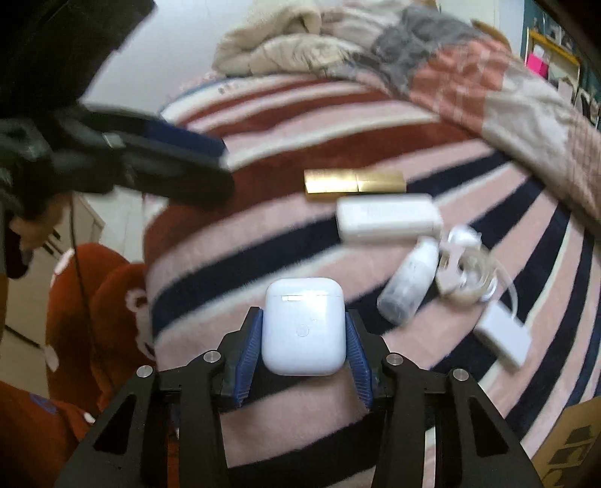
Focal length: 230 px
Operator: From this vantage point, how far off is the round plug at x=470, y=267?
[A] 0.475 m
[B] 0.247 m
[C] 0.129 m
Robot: C
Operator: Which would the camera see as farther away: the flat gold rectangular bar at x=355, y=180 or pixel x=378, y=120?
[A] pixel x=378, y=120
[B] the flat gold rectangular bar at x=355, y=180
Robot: A
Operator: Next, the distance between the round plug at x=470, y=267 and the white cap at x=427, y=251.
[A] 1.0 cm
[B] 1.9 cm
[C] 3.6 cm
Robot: C
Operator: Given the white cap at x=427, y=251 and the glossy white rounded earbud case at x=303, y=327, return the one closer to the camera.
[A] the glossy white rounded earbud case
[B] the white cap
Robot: A
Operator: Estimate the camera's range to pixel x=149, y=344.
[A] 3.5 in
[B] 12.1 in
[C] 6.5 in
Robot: C
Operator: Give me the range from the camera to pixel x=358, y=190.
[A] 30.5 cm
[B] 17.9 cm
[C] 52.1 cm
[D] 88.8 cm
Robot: B
